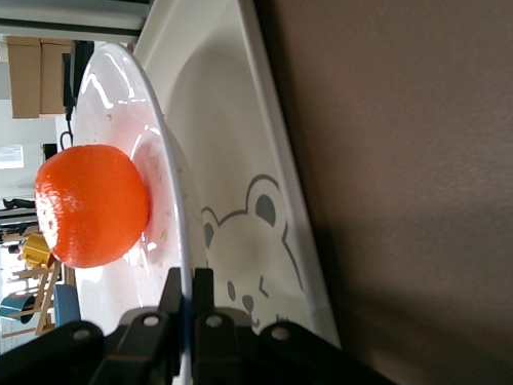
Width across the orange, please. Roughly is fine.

64 millimetres

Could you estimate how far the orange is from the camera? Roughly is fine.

219 millimetres

